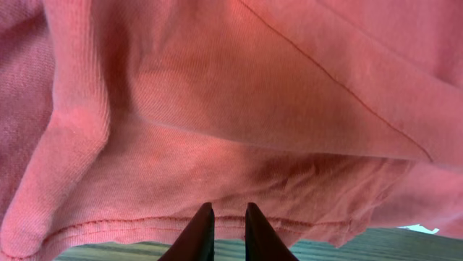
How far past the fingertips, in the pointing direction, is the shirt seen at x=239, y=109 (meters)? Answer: 0.027
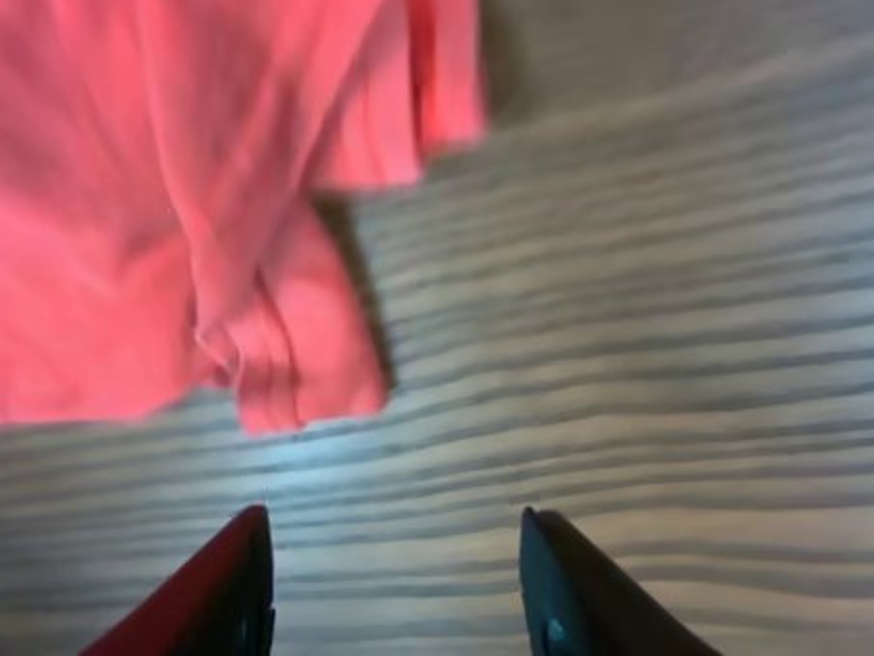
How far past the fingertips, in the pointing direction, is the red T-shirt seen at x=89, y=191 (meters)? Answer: 0.070
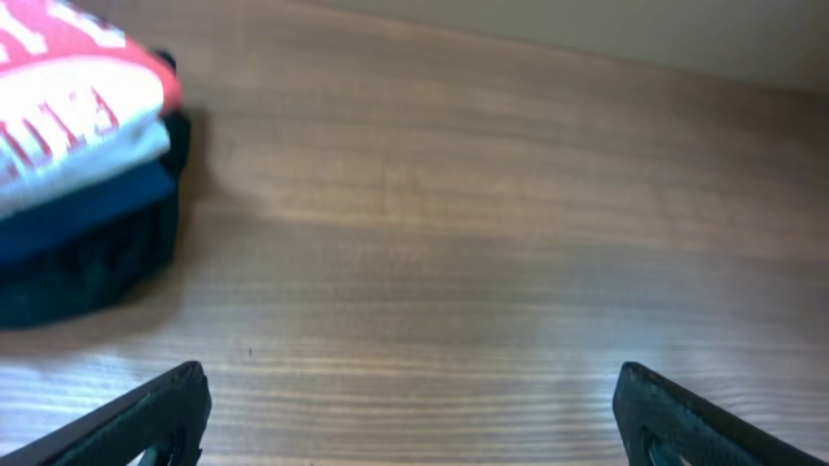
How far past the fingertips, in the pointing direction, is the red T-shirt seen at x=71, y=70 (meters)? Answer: 0.197
